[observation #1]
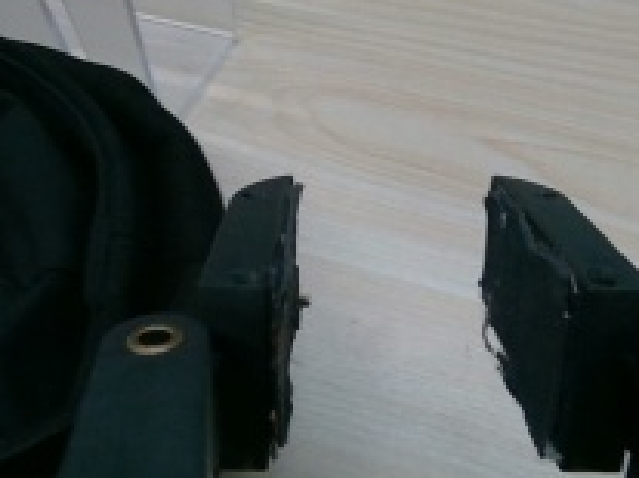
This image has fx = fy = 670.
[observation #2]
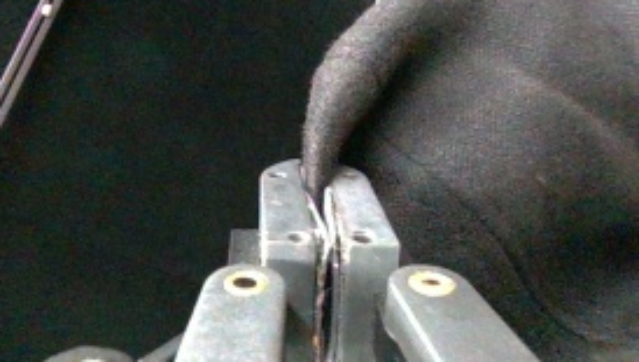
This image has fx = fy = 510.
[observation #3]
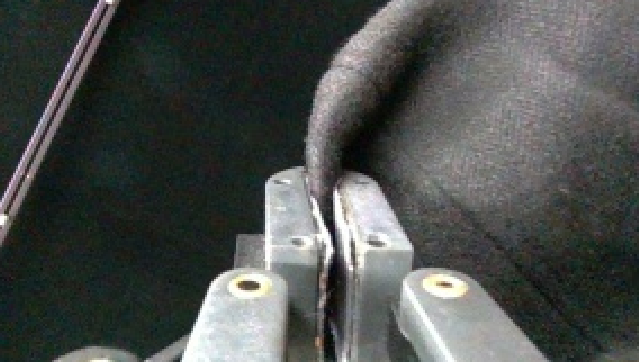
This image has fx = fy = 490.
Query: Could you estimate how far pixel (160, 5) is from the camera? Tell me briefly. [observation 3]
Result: It's 44.1 inches away.
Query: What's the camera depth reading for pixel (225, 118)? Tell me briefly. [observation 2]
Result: Around 51.8 inches.
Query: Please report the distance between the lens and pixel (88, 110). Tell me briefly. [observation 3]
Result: The depth is 42.1 inches.
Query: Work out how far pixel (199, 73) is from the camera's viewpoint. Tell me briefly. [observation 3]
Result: 46.5 inches or so.
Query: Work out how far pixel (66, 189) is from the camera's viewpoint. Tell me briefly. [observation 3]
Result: Looks like 42.1 inches.
